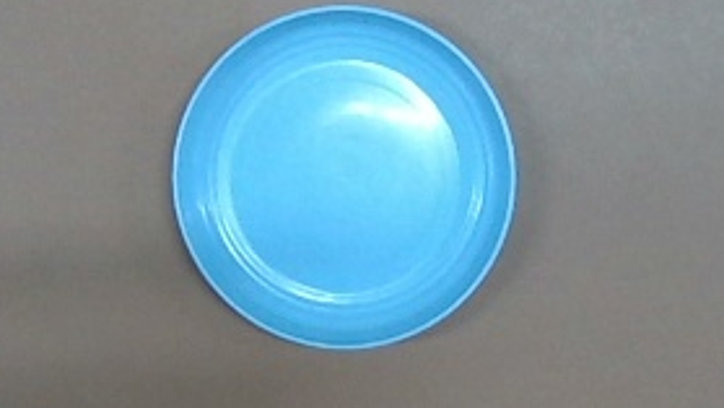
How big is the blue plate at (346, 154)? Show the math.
Actual size ≈ 19.7 cm
Opposite edges: (345, 6), (345, 346)
Size in the image = 346 - 6 = 340 px
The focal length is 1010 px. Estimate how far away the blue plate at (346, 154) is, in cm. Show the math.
Distance = focal length · actual size / size in the image = 1010 · 19.7 / 340 = 58.5 cm
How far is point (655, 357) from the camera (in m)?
0.602
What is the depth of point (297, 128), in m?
0.593
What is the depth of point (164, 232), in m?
0.612
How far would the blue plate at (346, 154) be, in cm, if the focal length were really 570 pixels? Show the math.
Distance = focal length · actual size / size in the image = 570 · 19.7 / 340 = 33.0 cm
